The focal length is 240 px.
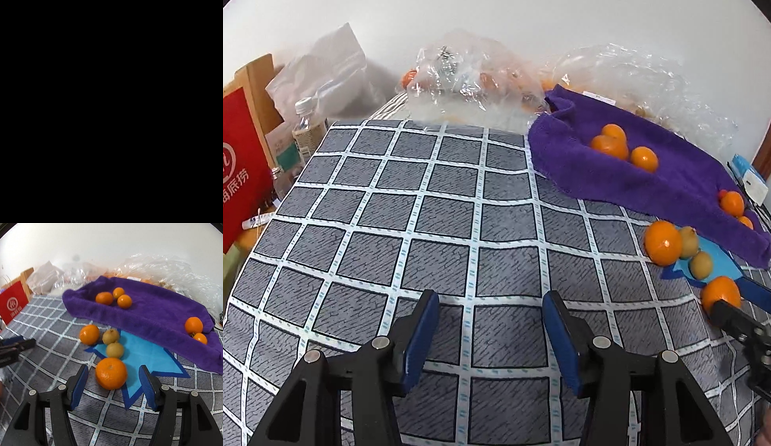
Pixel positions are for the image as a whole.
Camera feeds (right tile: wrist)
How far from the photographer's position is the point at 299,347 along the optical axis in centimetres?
7.9

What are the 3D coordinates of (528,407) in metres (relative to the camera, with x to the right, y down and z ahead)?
(0.015, 0.082, 0.085)

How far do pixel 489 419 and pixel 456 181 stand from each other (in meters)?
0.16

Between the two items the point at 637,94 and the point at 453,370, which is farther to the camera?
the point at 637,94

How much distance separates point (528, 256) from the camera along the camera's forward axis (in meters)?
0.15

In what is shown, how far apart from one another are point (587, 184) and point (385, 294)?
16.6 centimetres

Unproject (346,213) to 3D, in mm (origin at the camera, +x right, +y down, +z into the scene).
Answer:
(-107, -8, 148)

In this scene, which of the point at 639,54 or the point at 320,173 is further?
the point at 639,54

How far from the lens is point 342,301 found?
106mm

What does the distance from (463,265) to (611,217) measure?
0.13 metres

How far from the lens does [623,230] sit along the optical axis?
0.579 ft

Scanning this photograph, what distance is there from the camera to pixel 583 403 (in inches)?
3.41

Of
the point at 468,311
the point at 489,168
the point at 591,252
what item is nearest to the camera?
the point at 468,311

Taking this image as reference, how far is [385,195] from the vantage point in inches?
6.52

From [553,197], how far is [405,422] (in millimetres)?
177

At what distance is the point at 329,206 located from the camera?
149 mm

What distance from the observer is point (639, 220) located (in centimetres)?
19.0
